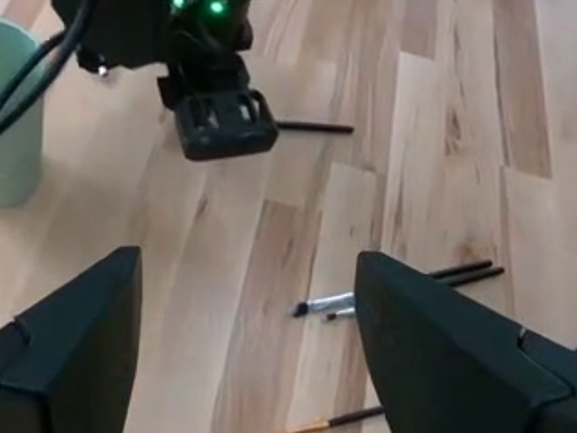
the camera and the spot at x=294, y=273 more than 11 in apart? Yes.
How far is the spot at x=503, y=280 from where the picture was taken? 17.5 in.
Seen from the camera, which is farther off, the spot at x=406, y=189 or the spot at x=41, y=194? The spot at x=406, y=189.
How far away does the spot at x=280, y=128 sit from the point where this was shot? 18.3 in.
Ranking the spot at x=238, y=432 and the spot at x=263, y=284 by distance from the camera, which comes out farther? The spot at x=263, y=284.
